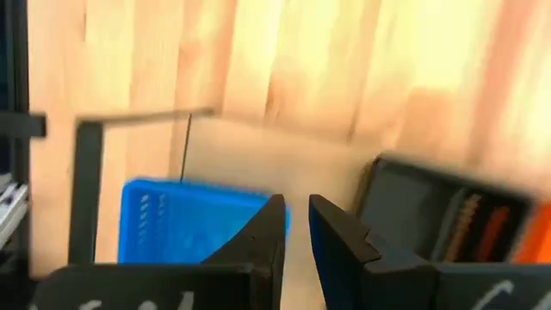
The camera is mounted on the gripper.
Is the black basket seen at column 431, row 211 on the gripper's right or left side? Pretty sure it's right.
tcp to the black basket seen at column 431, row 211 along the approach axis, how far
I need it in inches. About 4.8 in, forward only.
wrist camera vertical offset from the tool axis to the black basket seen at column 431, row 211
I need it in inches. Just 3.1 in down.
